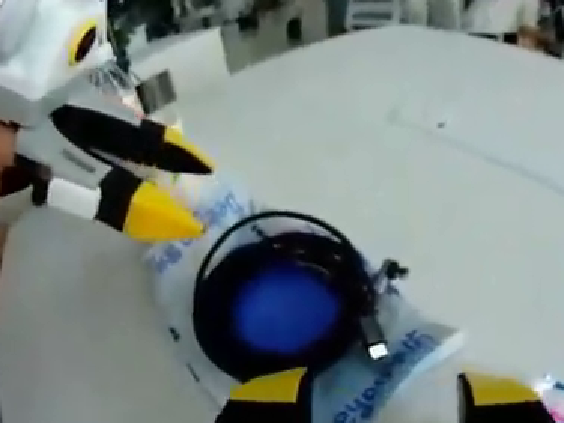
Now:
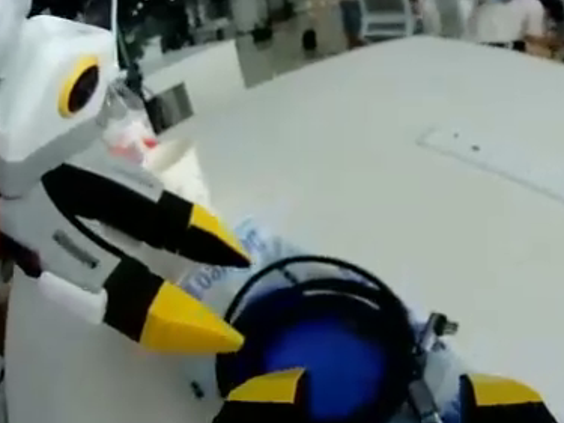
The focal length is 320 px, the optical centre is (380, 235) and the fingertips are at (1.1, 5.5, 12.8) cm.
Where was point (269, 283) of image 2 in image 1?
[240, 238]
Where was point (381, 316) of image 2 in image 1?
[339, 264]
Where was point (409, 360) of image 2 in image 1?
[361, 298]
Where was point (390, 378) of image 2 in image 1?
[344, 318]
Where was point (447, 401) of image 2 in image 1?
[398, 339]
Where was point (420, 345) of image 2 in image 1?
[373, 287]
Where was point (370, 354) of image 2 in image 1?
[326, 297]
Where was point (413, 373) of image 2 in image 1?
[362, 308]
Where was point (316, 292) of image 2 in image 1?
[282, 245]
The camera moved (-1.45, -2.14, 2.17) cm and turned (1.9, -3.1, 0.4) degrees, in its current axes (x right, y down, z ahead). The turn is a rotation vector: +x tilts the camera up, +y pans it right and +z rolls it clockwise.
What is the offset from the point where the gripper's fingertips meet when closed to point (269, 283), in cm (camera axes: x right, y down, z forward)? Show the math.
Same point in image 1: (240, 238)
Lens distortion: small
With the camera's turn undone = (240, 238) rotated by (-1.9, 3.1, -0.4) degrees = (260, 249)
Parallax in y = 249 - 283 = -34 px
Pixels from centre = 249 - 235 = 14 px
Depth = (focal length * move down - pixels from centre * move ahead) / parallax = (320 * (-2.14) - 14 * 2.17) / (-34) = (-684.8 - 30.38) / (-34) = -715.18 / (-34) = 21.0 cm
Right of the camera: about -7.6 cm
Down from the camera: about 3.4 cm
Offset = (right, down, depth) - fingertips = (-7.6, 3.4, 21.0) - (1.1, 5.5, 12.8) = (-8.7, -2.1, 8.2) cm
Between the fingers? no
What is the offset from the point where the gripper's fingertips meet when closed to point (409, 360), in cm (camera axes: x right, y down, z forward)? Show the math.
Same point in image 1: (361, 298)
Lens distortion: too large to triangulate
Depth by eye: about 14.7 cm
Right of the camera: about 1.4 cm
Down from the camera: about 6.1 cm
Offset = (right, down, depth) - fingertips = (1.4, 6.1, 14.7) - (1.1, 5.5, 12.8) = (0.3, 0.6, 1.9) cm
Between the fingers? no
